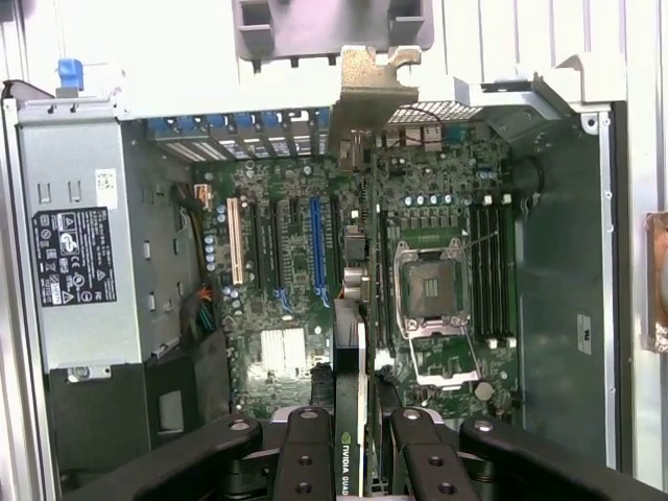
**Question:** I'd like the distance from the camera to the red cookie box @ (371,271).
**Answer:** I don't see any red cookie box in this image.

**Question:** distance from camera to pixel (44,339)?
**Answer:** From the viewpoint of this photo, pixel (44,339) is 0.273 m away.

**Question:** Can you see the processor socket?
**Answer:** Yes.

